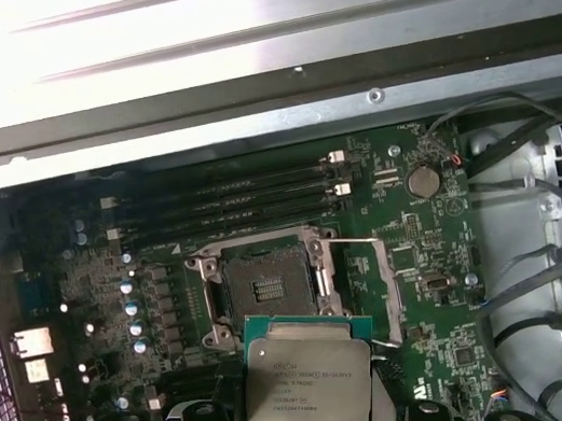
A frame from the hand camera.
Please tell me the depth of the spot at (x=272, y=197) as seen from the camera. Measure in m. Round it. 0.28 m
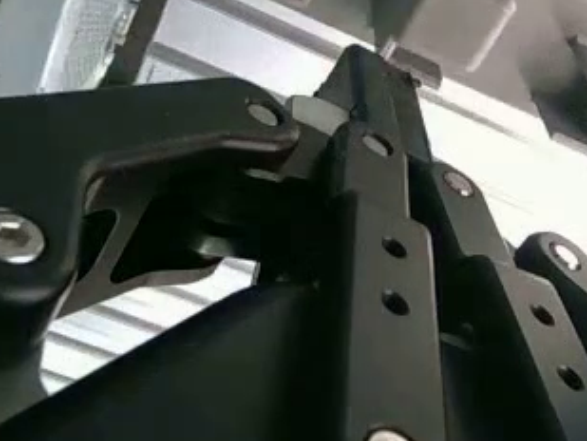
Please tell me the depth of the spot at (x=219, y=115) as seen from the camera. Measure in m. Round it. 0.11 m
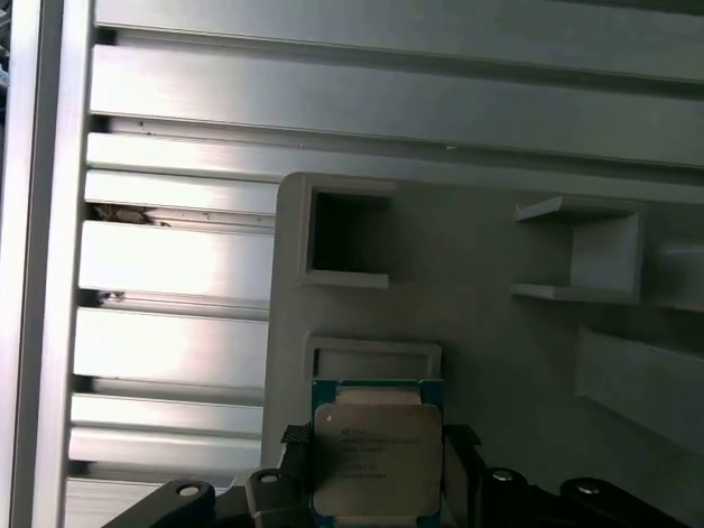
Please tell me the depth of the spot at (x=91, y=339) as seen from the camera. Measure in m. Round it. 0.20 m
